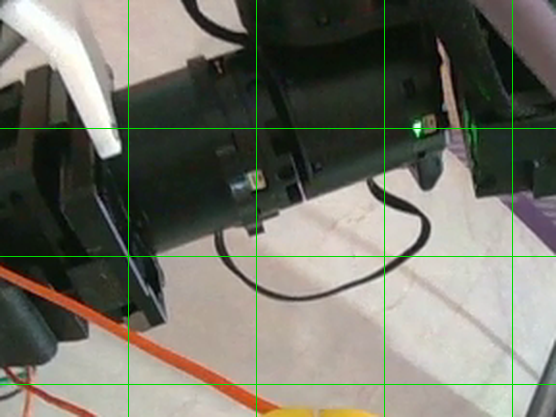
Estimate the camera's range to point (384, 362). ~46.5 cm.
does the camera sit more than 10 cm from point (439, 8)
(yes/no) Yes.
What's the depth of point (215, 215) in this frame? ~24.2 cm.
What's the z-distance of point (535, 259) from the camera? ~64.8 cm.
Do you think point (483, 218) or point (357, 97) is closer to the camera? Point (357, 97).
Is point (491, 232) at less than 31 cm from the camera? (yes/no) No.
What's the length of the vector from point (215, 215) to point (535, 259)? ~47.5 cm.
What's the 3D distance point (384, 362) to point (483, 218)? ~22.3 cm.
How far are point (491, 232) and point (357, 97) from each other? ~43.6 cm.
